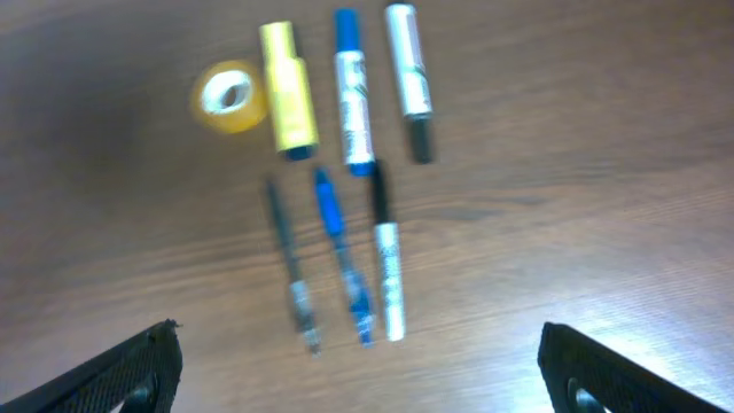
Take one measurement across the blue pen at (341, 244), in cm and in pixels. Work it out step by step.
True size ~ 14.0 cm
Edge pixels: (318, 167), (371, 341)
Size in the image = sqrt((371 - 318)**2 + (341 - 167)**2) = 182 px
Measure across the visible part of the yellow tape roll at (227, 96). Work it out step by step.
True size ~ 5.8 cm
Edge pixels: (221, 62), (234, 132)
Size in the image = sqrt((234 - 221)**2 + (132 - 62)**2) = 71 px
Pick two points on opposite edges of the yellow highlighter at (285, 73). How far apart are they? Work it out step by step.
True size ~ 11.8 cm
Edge pixels: (277, 22), (300, 160)
Size in the image = sqrt((300 - 277)**2 + (160 - 22)**2) = 140 px
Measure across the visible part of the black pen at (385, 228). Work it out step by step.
True size ~ 13.8 cm
Edge pixels: (380, 160), (395, 340)
Size in the image = sqrt((395 - 380)**2 + (340 - 160)**2) = 181 px
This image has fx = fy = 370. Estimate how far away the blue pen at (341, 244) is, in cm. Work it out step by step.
Depth = focal length * true size / size in the image = 370 * 14.0 / 182 = 28.5 cm
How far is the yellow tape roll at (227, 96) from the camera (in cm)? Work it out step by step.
Depth = focal length * true size / size in the image = 370 * 5.8 / 71 = 30.2 cm
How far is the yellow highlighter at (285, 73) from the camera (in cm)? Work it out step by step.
Depth = focal length * true size / size in the image = 370 * 11.8 / 140 = 31.2 cm
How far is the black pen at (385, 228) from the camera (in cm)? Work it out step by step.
Depth = focal length * true size / size in the image = 370 * 13.8 / 181 = 28.2 cm
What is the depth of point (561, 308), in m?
0.274
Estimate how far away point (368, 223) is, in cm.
29.5
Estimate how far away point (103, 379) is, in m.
0.067
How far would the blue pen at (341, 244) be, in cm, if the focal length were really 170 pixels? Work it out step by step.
Depth = focal length * true size / size in the image = 170 * 14.0 / 182 = 13.1 cm
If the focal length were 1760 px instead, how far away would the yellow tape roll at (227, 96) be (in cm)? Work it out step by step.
Depth = focal length * true size / size in the image = 1760 * 5.8 / 71 = 143.8 cm
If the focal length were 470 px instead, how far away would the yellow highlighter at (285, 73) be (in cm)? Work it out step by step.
Depth = focal length * true size / size in the image = 470 * 11.8 / 140 = 39.6 cm
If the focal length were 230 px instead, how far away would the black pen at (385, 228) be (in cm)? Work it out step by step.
Depth = focal length * true size / size in the image = 230 * 13.8 / 181 = 17.5 cm
